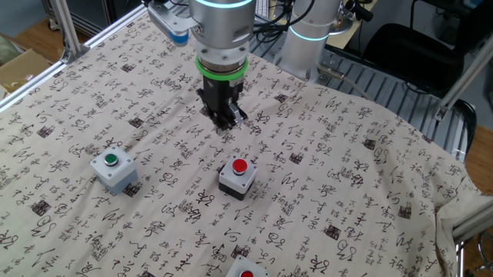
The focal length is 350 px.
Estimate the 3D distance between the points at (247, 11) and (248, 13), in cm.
0.3
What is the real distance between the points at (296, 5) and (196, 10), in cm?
56.8
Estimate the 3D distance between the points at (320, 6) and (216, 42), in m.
0.53
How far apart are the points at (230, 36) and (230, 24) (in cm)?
2.1
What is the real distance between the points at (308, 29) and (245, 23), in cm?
54.3
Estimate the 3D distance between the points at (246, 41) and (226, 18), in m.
0.06
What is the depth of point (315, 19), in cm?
96.7
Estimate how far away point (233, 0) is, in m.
0.46
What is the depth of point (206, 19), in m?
0.49
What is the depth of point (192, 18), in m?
0.51
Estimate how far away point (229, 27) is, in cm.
49.4
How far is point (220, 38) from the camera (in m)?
0.51
